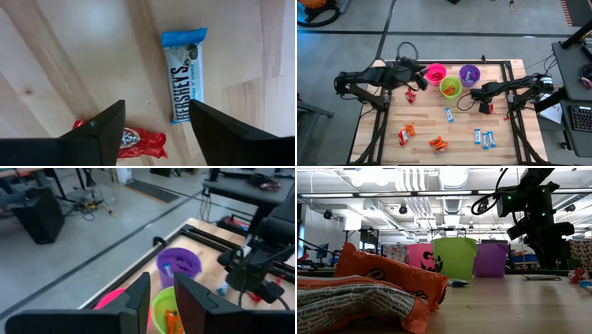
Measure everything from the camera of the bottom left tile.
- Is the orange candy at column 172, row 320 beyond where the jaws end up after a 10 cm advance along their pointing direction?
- yes
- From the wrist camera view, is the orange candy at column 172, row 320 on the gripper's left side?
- no
